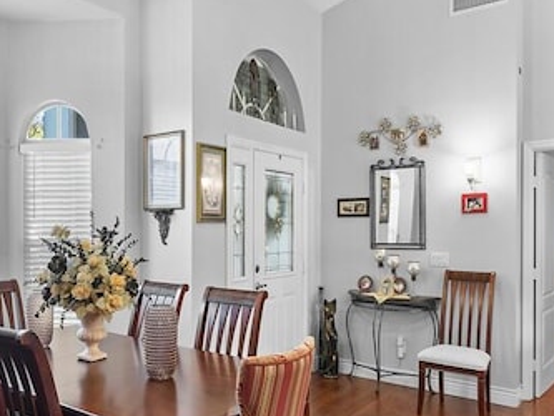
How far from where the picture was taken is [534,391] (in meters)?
4.91

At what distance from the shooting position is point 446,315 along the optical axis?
16.0ft

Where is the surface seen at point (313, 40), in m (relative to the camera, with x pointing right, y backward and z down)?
(0.34, -5.62, -1.63)

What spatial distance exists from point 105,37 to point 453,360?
3.61 metres

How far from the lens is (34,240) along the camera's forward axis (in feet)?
13.9

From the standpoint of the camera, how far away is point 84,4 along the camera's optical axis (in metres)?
3.93

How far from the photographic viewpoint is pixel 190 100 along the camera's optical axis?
403 cm

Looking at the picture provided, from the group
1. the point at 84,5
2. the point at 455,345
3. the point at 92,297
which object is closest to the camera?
the point at 92,297

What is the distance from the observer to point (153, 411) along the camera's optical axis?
198cm

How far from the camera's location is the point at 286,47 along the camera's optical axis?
522 cm

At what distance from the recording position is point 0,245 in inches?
164

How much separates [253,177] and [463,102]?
1.87 metres

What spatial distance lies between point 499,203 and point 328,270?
1685 mm

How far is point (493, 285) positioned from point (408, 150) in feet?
4.44

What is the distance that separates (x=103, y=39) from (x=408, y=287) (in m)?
3.32

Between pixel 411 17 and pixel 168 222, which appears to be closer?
pixel 168 222

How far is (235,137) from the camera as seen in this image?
14.8ft

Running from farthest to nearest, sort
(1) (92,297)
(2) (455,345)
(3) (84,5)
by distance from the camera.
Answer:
(2) (455,345), (3) (84,5), (1) (92,297)

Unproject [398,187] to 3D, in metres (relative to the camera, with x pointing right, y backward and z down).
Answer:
(1.08, -5.22, -0.19)

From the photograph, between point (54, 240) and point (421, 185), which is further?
point (421, 185)

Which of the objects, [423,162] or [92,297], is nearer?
[92,297]

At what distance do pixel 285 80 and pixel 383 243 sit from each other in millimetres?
1759

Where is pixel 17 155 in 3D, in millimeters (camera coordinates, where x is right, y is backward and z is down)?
(-2042, -4275, -413)
